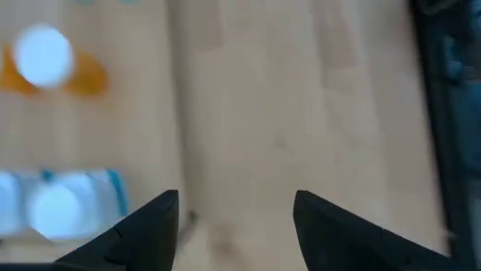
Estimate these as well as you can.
Is the white bottle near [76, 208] less broad than 2 centimeters? True or false?
Answer:
false
which way would the white bottle have to go, left or right, to be in the middle of the frame horizontally?
Answer:
right
